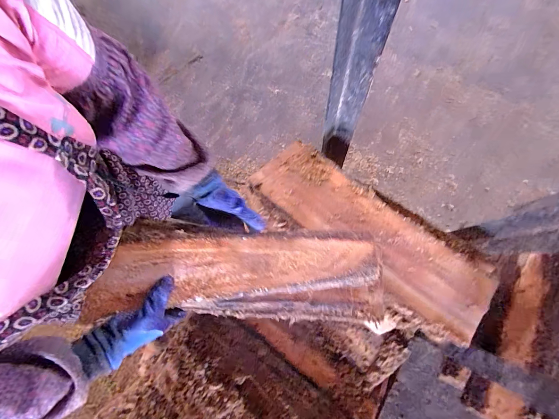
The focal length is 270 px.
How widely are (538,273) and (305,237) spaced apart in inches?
23.22

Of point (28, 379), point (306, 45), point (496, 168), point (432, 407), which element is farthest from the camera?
point (306, 45)

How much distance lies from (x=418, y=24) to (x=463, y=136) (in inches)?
23.75

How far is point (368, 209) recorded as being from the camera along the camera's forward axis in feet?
1.893

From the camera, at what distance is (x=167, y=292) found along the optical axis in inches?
16.85

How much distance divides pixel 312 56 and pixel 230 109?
18.57 inches

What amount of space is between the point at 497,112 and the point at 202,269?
151.1cm

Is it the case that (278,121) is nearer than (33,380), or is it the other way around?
(33,380)

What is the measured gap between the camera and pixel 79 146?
0.263 metres

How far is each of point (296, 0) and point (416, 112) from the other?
879 mm

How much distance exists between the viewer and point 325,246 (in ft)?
1.575

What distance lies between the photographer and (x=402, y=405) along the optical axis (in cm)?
101.9

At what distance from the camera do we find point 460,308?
1.721 ft

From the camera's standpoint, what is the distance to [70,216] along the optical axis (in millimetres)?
264

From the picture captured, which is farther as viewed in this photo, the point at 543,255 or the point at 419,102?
the point at 419,102

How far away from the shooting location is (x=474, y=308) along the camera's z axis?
0.526m

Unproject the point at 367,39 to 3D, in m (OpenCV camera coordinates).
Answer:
(0.119, -0.229, 0.367)

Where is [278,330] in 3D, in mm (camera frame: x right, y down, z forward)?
(-4, 321, 720)

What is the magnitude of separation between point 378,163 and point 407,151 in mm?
145

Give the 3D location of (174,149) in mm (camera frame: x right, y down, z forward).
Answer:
(-164, -94, 426)

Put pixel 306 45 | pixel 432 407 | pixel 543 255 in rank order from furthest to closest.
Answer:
pixel 306 45 → pixel 432 407 → pixel 543 255

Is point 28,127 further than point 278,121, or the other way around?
point 278,121

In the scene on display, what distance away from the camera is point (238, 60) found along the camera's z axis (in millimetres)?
1403
